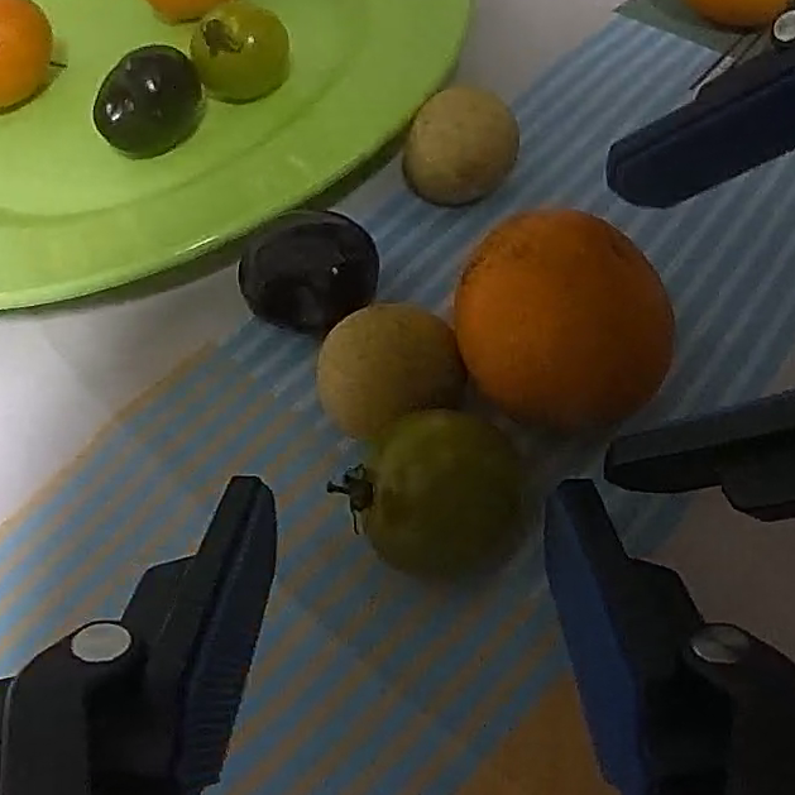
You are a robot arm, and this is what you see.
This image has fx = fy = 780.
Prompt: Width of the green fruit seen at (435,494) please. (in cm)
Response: 3cm

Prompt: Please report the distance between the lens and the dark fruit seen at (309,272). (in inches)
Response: 6in

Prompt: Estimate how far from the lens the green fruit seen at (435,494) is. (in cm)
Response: 12cm

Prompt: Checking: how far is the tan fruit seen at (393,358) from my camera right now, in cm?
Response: 13cm

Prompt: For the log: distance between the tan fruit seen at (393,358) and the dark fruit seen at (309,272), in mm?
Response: 30mm

